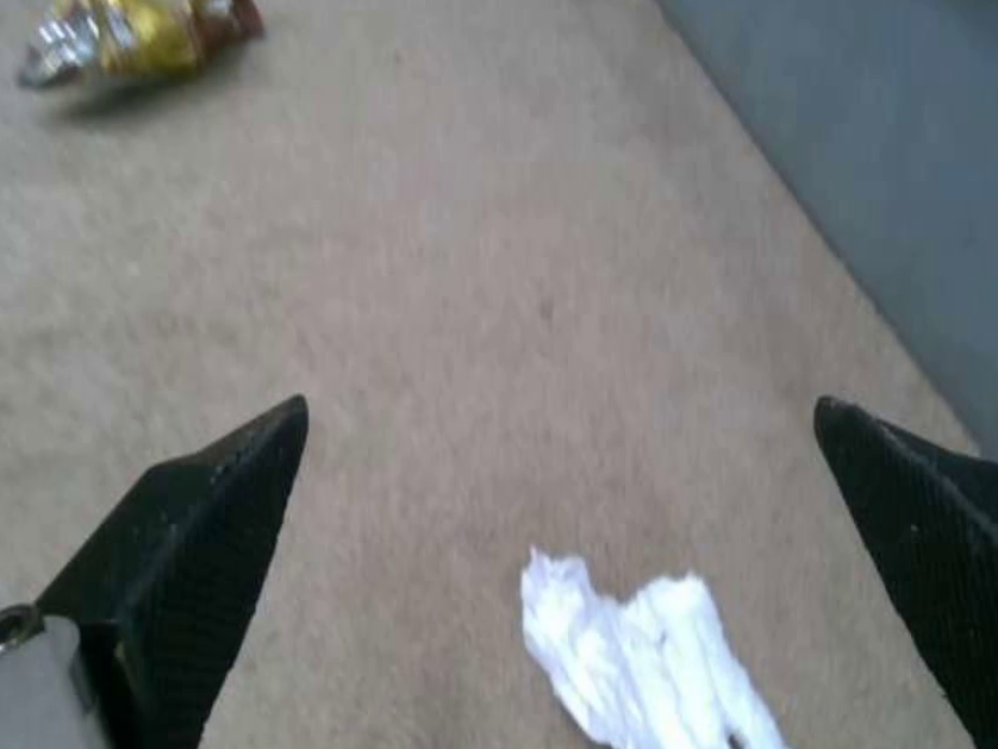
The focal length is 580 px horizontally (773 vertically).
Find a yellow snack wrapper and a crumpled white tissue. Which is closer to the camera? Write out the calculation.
Yellow snack wrapper: at (135, 31), depth ≈ 39.2 cm
Crumpled white tissue: at (654, 674), depth ≈ 24.7 cm
Depths: 24.7 < 39.2
Closer to the camera: crumpled white tissue
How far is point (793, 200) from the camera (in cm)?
41.0
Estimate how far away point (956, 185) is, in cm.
30.2
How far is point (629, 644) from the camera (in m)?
0.252
